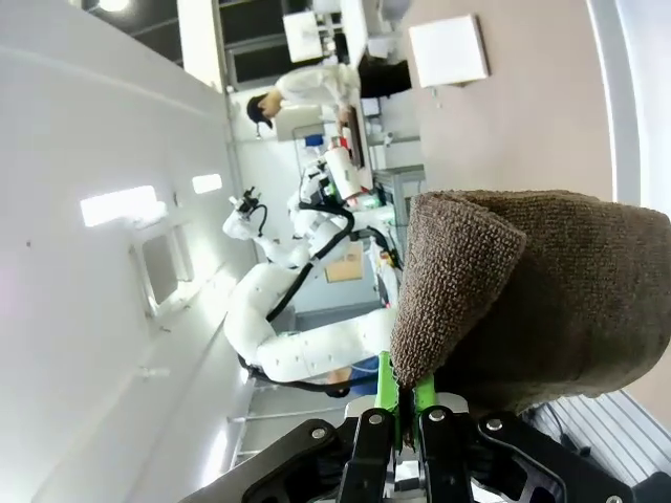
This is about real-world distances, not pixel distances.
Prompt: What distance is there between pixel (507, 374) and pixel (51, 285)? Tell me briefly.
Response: That's roughly 2.3 m.

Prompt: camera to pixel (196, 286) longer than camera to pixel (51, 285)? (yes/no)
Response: Yes.

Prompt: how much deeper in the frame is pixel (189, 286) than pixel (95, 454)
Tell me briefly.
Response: Just about 1.8 m.

